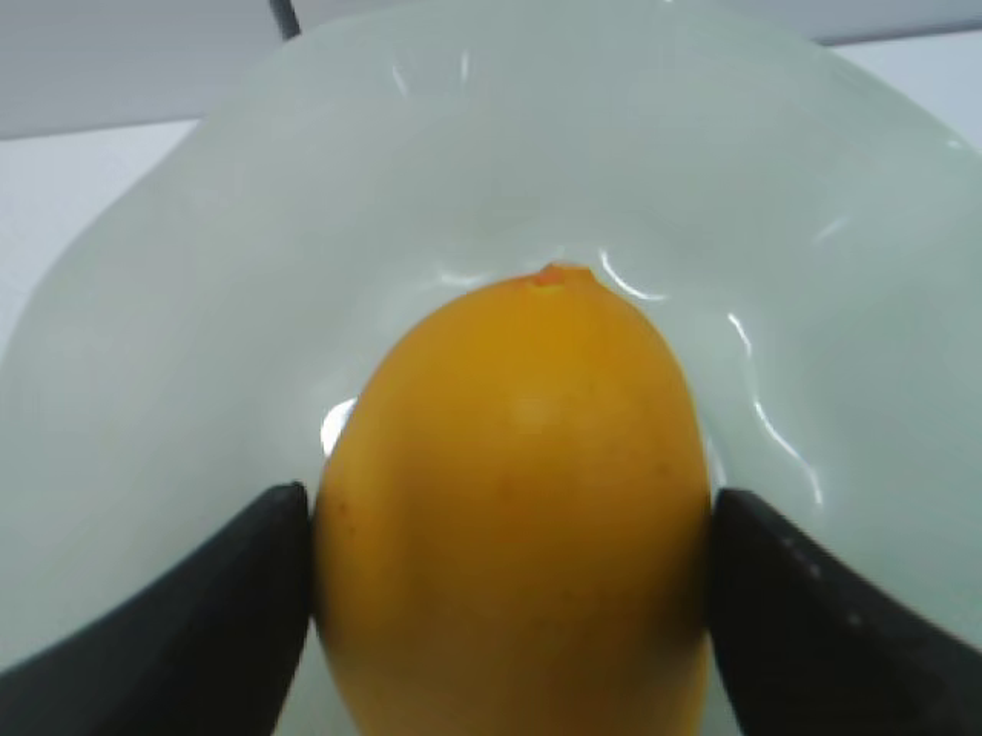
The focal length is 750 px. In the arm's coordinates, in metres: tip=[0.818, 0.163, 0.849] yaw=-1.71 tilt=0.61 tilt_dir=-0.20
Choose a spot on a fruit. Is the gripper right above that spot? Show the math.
Fruit: at (513, 508)
Spot straight below the gripper: (508, 565)
Gap right in the image ≈ -0.001 m
Gap up in the image ≈ 0.008 m
Image right, in the arm's axes = (cos(yaw), sin(yaw)) = (cos(-1.71), sin(-1.71)) = (-0.139, -0.990)
Image up, in the arm's axes = (-sin(yaw), cos(yaw)) = (0.990, -0.139)
Move = gap right × image right + gap up × image up = -0.001 × (-0.139, -0.990) + 0.008 × (0.990, -0.139) = (0.008, 0.000) m
Target = tip + move = (0.818, 0.163) + (0.008, 0.000) = (0.826, 0.163) m
Distance to move = √(0.008² + 0.000²) = 0.008 m
Lined up (within 0.02 m)? 0.008 < 0.02, so yes
